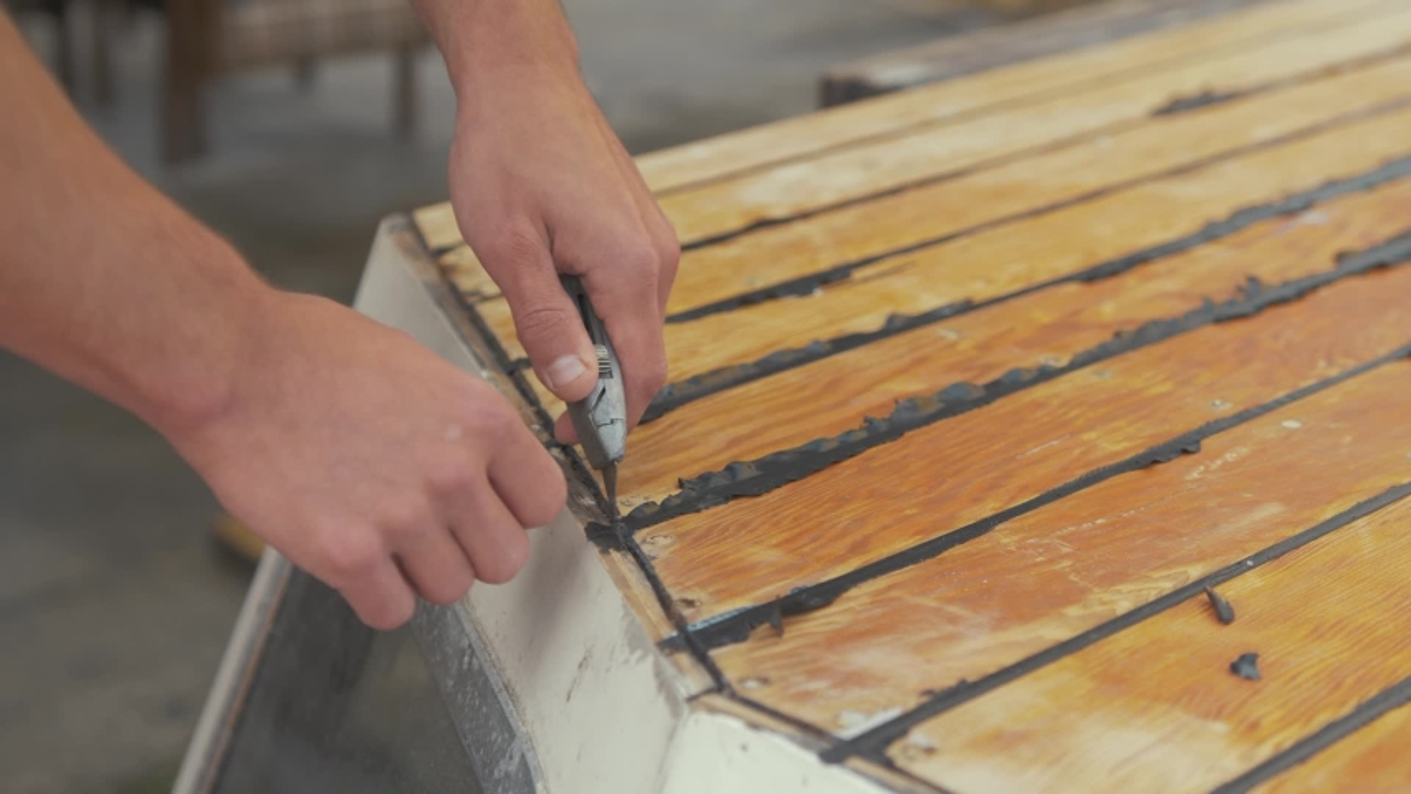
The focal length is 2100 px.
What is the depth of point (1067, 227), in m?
0.969
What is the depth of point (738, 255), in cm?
94.2
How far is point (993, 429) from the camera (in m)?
0.807
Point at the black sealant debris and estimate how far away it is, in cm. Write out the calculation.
Location: (1196, 101)
Edges: (1152, 113), (1243, 91)
Apparent size = √((1243 − 1152)² + (113 − 91)²) = 94 px
True size ≈ 5.0 cm
Distance from the camera = focal length × true size / apparent size = 2100 × 5.0 / 94 = 111.7 cm
